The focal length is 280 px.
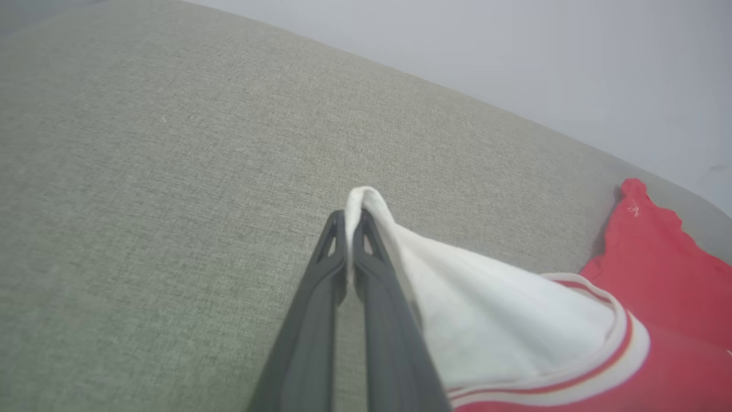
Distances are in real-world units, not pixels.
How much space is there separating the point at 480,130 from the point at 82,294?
34.9 cm

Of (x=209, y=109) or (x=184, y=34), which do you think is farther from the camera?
(x=184, y=34)

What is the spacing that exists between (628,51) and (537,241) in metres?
0.53

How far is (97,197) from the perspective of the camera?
0.15 meters

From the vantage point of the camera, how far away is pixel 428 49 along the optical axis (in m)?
0.53

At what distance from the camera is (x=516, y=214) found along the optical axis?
234 mm

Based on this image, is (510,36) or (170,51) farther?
(510,36)

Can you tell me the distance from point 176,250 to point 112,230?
0.03 metres

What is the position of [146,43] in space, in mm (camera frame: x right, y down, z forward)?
(-203, -143, 252)

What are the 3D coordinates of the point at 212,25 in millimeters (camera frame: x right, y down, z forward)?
(-176, -198, 316)

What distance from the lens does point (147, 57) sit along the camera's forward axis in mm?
236

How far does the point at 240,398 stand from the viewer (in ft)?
0.39

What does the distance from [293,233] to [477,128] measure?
0.826ft

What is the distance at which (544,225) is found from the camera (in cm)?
23.7

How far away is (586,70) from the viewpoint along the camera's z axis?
51.5 centimetres

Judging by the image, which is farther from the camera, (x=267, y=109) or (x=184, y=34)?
(x=184, y=34)

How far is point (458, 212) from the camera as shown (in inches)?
8.54

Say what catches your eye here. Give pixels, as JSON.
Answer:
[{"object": "white sleeve", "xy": [486, 320]}]
